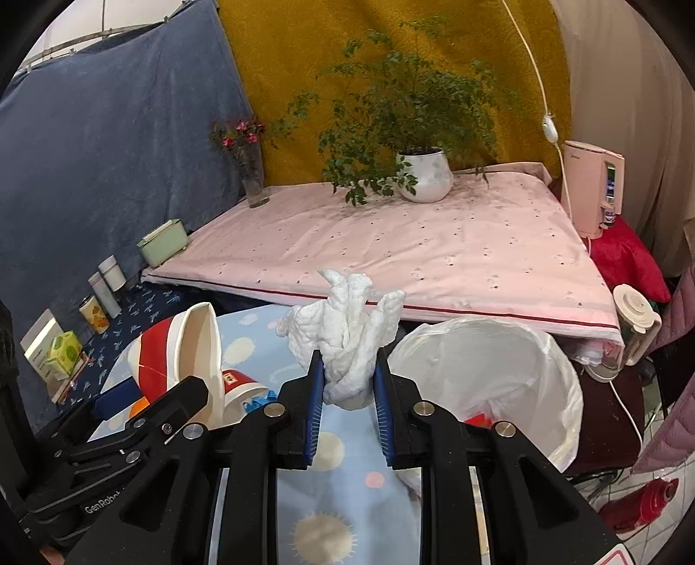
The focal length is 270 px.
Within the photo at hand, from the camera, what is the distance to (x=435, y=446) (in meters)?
0.06

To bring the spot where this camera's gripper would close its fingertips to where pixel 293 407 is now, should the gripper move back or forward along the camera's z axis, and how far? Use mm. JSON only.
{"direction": "back", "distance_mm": 46}

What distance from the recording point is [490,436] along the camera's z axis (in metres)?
0.06

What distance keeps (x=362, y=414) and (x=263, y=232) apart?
2.165 ft

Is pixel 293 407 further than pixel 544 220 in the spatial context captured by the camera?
No

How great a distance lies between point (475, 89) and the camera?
447 millimetres

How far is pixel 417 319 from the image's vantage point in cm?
39.4

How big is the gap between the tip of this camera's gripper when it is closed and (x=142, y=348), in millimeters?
146

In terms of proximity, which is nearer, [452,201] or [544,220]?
[544,220]

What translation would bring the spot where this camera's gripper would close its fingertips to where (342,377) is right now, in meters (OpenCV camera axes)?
(-0.004, 0.004, -0.005)

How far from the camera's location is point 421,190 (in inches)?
25.53

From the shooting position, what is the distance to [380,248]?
538 millimetres

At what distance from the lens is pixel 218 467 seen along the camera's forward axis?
0.204ft

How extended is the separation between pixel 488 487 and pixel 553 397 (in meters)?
0.31

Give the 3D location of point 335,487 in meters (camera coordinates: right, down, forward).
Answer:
(-0.014, 0.204, 0.228)

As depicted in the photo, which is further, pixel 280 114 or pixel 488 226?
pixel 280 114

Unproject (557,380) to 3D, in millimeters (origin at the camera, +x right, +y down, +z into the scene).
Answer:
(264, 111, 252)

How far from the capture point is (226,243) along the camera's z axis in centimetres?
80.0

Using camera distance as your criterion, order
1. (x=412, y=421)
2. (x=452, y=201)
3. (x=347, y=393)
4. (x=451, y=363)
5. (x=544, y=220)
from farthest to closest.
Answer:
(x=452, y=201), (x=544, y=220), (x=451, y=363), (x=347, y=393), (x=412, y=421)

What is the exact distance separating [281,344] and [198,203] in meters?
0.98

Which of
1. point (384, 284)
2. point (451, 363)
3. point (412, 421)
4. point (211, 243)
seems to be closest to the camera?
point (412, 421)

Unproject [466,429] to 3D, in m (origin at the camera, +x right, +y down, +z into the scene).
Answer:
(0.036, 0.042, 0.069)

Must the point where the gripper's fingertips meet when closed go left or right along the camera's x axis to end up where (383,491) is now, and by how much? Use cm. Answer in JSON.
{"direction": "right", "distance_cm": 3.3}

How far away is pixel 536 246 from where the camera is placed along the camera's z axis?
428 millimetres

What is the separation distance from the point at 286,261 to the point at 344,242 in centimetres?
13.3

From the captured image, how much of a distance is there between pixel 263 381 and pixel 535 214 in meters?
0.68

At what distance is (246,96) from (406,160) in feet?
2.64
